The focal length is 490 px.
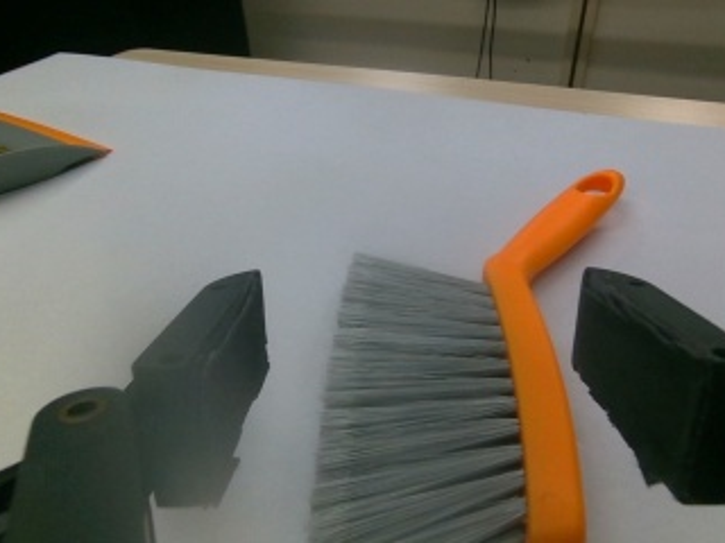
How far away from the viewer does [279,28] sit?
1.577 m

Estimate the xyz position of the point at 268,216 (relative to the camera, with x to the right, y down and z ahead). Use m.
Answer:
(-0.053, -0.031, 0.279)

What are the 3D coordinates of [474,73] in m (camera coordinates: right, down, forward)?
(0.324, -0.572, 1.404)

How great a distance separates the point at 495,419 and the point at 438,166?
0.618ft

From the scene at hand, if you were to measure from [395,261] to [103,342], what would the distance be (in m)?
0.134

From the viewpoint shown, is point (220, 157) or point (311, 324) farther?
point (220, 157)

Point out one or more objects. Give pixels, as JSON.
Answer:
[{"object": "brush", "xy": [465, 417]}]

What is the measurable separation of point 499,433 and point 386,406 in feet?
0.131

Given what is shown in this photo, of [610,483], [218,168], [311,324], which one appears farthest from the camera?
[218,168]

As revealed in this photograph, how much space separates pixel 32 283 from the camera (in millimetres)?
251

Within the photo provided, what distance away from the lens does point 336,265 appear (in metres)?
0.239

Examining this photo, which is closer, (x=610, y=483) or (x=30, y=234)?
(x=610, y=483)

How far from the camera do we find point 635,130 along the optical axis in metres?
0.321

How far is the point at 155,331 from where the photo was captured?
0.706 ft

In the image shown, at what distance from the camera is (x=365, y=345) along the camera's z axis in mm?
193

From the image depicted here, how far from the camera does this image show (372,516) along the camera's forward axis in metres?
0.129

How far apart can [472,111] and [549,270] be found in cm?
18.5

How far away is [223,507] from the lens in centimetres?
15.3
